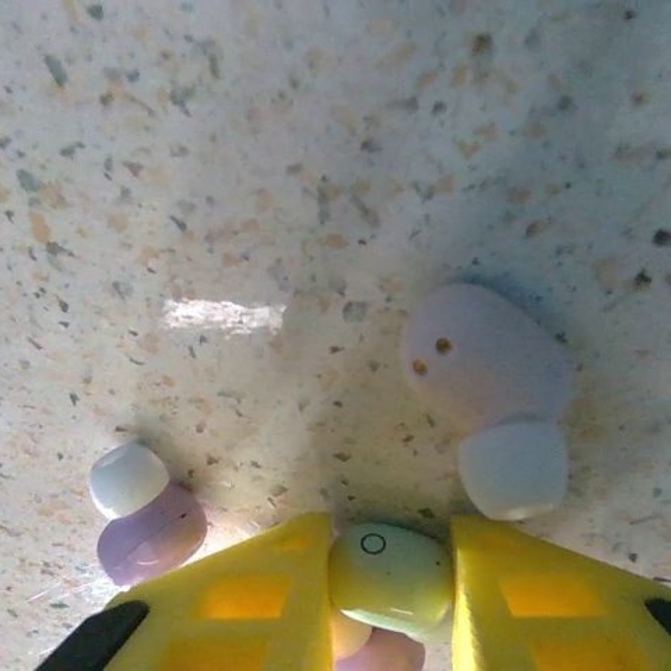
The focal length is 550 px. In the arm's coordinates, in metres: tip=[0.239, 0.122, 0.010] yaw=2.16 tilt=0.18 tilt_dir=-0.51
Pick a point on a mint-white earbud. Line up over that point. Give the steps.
Mint-white earbud: at (387, 580)
Spot straight below the gripper: (393, 544)
Offset right in the image ≈ 0.001 m
Offset up in the image ≈ 0.003 m
Image right, in the arm's axes = (cos(yaw), sin(yaw)) = (cos(2.16), sin(2.16)) = (-0.556, 0.831)
Image up, in the arm's axes = (-sin(yaw), cos(yaw)) = (-0.831, -0.556)
Move = offset right · image right + offset up · image up = 0.001 · (-0.556, 0.831) + 0.003 · (-0.831, -0.556) = (-0.003, -0.001) m
Goal = tip + move = (0.239, 0.122) + (-0.003, -0.001) = (0.236, 0.121) m
Length of the move = √((-0.003)² + (-0.001)²) = 0.003 m
Lined up already (within 0.02 m)? 0.003 < 0.02, so yes
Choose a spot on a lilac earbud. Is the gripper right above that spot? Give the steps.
Lilac earbud: at (485, 366)
Spot straight below the gripper: (393, 544)
Offset right in the image ≈ 0.013 m
Offset up in the image ≈ 0.039 m
Image right, in the arm's axes = (cos(yaw), sin(yaw)) = (cos(2.16), sin(2.16)) = (-0.556, 0.831)
Image up, in the arm's axes = (-sin(yaw), cos(yaw)) = (-0.831, -0.556)
Move = offset right · image right + offset up · image up = 0.013 · (-0.556, 0.831) + 0.039 · (-0.831, -0.556) = (-0.040, -0.011) m
Goal = tip + move = (0.239, 0.122) + (-0.040, -0.011) = (0.199, 0.111) m
Length of the move = √((-0.040)² + (-0.011)²) = 0.041 m
Lined up (within 0.02 m)? 0.041 ≥ 0.02, so no
